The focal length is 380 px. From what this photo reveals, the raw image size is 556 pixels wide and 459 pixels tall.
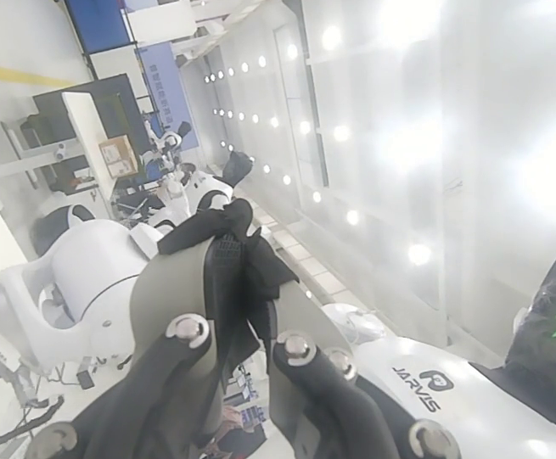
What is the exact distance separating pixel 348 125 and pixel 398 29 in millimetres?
2090

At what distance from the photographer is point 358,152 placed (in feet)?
29.322

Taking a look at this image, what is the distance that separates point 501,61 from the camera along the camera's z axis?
6.609m

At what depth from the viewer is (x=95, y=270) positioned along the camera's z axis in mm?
279

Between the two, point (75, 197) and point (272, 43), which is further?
point (272, 43)

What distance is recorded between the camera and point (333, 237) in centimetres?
956.3

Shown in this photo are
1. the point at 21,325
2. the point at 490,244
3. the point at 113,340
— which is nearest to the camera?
the point at 21,325

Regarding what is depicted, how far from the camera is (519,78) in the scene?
21.093ft

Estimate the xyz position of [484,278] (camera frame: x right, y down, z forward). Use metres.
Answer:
(4.051, 1.025, 7.809)

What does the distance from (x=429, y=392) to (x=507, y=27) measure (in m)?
7.555

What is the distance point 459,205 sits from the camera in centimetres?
784.4

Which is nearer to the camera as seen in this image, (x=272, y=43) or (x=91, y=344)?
(x=91, y=344)

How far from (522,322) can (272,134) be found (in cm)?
916.0

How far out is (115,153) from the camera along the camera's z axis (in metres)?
2.367

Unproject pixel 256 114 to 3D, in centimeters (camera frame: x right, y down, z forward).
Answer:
(-57.0, -270.7, 923.6)

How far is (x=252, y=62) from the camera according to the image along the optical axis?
9057 millimetres

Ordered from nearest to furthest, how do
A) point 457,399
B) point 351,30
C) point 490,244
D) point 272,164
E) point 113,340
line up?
point 113,340
point 457,399
point 490,244
point 351,30
point 272,164

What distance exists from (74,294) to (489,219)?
8.263 meters

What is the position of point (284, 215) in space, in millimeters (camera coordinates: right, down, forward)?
(116, -301, 9722)

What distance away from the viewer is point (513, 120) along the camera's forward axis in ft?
21.903

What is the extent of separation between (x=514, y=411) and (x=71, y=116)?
2114mm

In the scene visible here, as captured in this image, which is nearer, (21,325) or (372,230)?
(21,325)

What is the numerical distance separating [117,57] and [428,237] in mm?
6988
